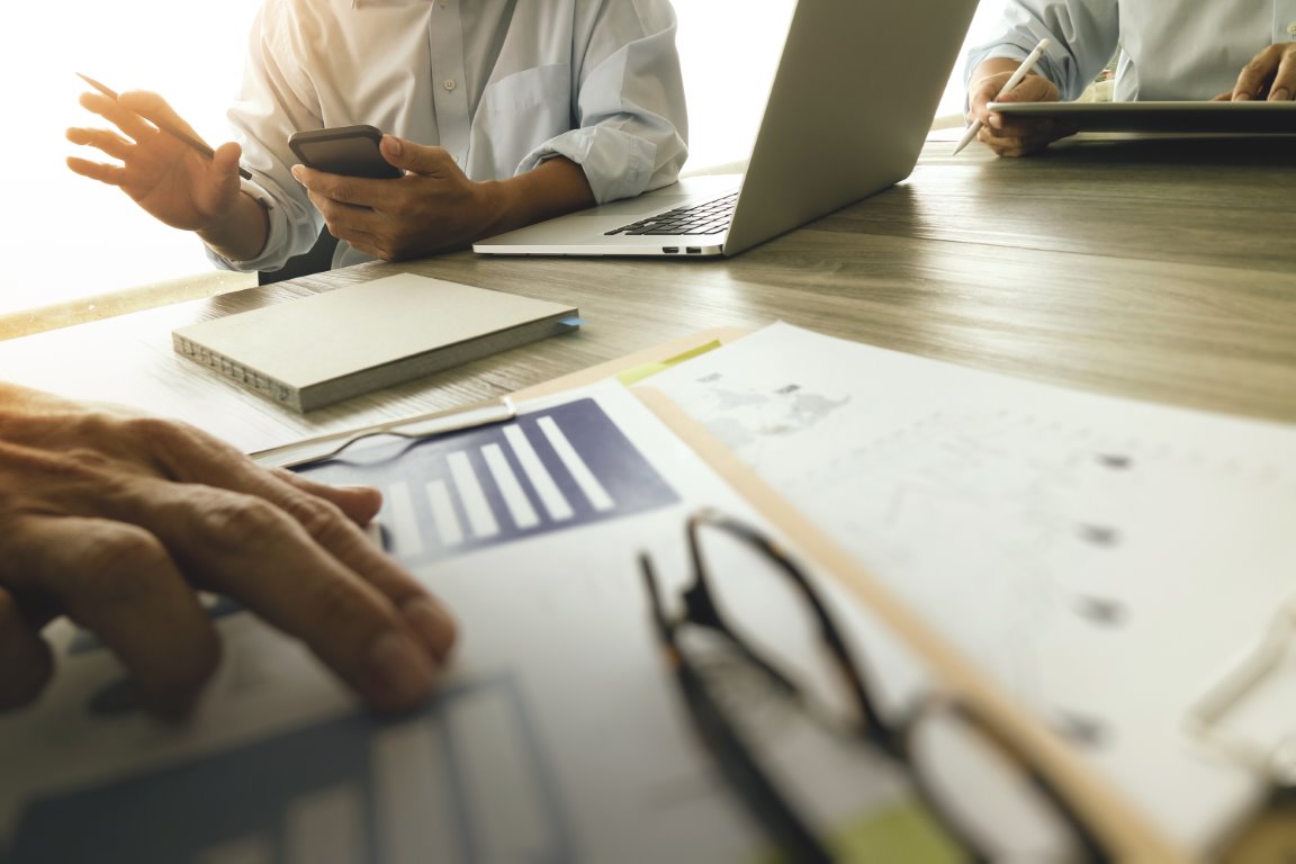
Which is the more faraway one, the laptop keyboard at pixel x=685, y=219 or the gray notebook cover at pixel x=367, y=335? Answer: The laptop keyboard is farther.
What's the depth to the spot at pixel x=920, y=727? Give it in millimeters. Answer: Close to 219 millimeters.
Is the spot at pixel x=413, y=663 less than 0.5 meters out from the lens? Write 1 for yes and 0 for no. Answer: 1
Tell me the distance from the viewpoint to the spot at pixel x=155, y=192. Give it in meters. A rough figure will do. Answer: I'd say 0.74 meters.
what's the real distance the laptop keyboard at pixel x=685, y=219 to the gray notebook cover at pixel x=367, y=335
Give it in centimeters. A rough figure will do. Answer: I'd say 28 centimeters.
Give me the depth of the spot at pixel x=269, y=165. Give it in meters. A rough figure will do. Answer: About 0.92 meters.
